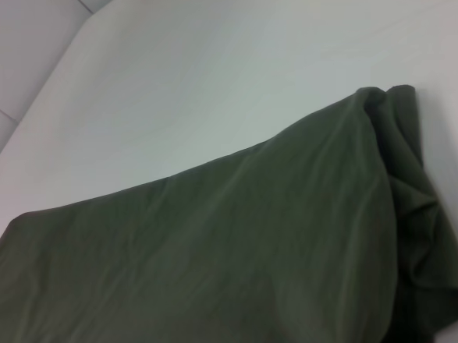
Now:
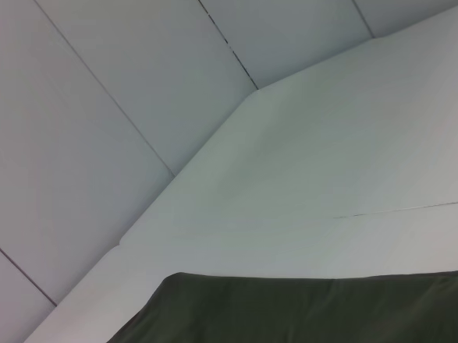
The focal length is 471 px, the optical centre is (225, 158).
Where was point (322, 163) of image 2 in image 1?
[155, 72]
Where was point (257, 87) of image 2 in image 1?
[91, 12]
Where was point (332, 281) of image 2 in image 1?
[166, 177]
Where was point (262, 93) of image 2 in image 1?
[97, 17]
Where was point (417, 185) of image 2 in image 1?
[236, 71]
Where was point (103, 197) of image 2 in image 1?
out of view
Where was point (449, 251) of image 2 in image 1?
[261, 123]
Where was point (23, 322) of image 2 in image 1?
out of view
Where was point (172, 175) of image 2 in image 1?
[13, 120]
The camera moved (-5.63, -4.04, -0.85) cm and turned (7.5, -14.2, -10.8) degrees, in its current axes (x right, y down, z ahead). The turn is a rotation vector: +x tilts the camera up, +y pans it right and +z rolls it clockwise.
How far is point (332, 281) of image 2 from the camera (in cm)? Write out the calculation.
Match in image 1: (166, 177)
Lens distortion: small
With the camera's turn undone = (166, 177) rotated by (-7.5, 14.2, 10.8) degrees = (274, 239)
Parallax in x = 274 − 332 = -58 px
Pixels from centre = 274 − 225 = 49 px
Depth = (focal length × move right − pixels from centre × move ahead) ÷ parallax = (471 × (-5.63) − 49 × (-0.85)) ÷ (-58) = (-2651.73 − (-41.65)) ÷ (-58) = -2610.08 ÷ (-58) = 45.0 cm
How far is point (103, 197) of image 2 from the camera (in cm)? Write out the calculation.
Match in image 1: out of view, so can't triangulate
Estimated depth ≈ 101.1 cm
